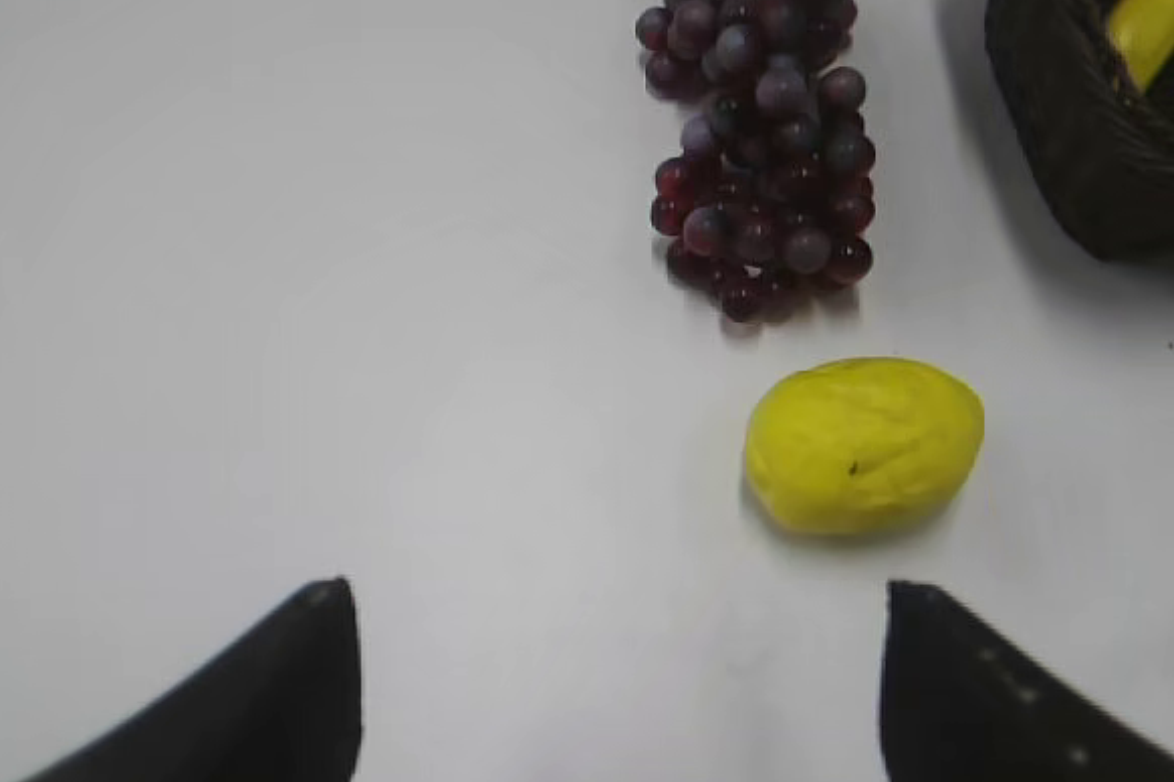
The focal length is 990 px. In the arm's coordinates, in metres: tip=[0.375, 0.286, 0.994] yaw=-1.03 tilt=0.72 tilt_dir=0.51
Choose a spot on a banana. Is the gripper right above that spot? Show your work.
Banana: at (1170, 13)
Going straight down, the gripper lands at: (588, 730)
Error right in the image ≈ 0.231 m
Error up in the image ≈ 0.280 m
Image right, in the arm's axes = (cos(yaw), sin(yaw)) = (cos(-1.03), sin(-1.03)) = (0.515, -0.857)
Image up, in the arm's axes = (-sin(yaw), cos(yaw)) = (0.857, 0.515)
Move = error right · image right + error up · image up = 0.231 · (0.515, -0.857) + 0.280 · (0.857, 0.515) = (0.359, -0.054) m
New position = tip + move = (0.375, 0.286) + (0.359, -0.054) = (0.734, 0.232) m
Length of the move = √(0.359² + (-0.054)²) = 0.363 m
Lined up (within 0.02 m)? 0.363 ≥ 0.02, so no
